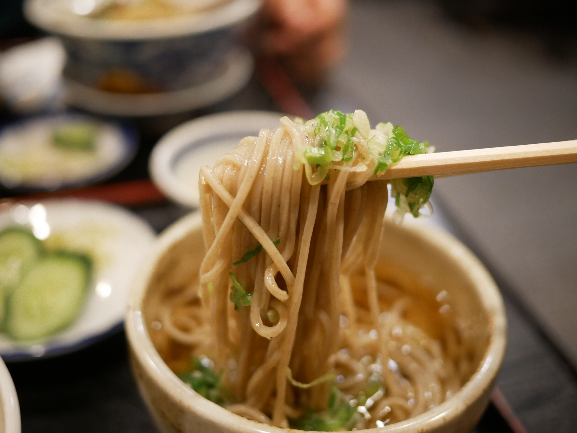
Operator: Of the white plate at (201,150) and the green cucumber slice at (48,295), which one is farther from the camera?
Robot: The white plate.
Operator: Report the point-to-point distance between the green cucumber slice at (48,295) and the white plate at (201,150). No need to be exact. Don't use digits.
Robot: Five inches.
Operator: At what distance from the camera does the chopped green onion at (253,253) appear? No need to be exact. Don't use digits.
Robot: Ten inches.
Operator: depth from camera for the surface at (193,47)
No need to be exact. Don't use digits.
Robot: Seventeen inches.
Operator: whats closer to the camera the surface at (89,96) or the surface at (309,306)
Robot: The surface at (309,306).
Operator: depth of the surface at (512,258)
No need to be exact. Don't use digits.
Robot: Fifteen inches.
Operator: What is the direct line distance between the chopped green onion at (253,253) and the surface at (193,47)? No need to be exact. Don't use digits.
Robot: Nine inches.
